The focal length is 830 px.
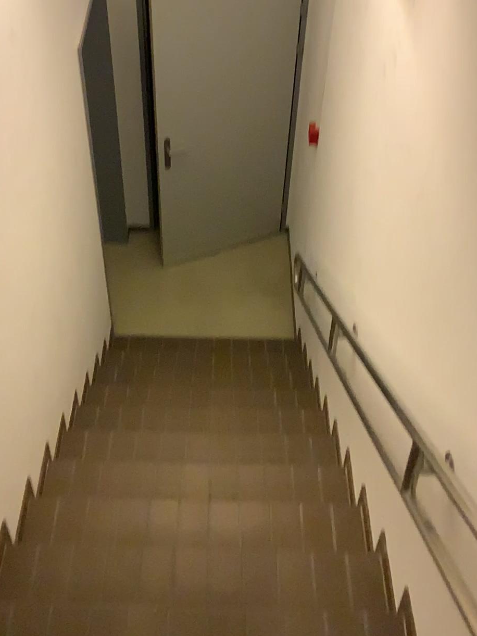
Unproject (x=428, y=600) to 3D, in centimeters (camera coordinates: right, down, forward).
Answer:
(45, 67, 202)

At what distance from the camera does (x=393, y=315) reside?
2.49 metres

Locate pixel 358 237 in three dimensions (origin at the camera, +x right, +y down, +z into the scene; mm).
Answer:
(444, -301, 3086)

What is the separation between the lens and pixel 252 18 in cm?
476

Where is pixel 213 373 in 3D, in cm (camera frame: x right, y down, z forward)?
(-14, 31, 464)

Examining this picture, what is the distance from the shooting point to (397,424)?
95.3 inches

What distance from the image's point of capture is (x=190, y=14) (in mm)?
4550

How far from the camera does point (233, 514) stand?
9.74ft

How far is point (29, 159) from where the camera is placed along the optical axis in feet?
9.46

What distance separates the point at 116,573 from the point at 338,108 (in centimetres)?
218

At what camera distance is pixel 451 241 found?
6.11 ft

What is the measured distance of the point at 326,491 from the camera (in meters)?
3.22

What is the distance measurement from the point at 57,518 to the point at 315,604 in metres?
1.04

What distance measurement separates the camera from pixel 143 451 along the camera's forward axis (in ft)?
11.7
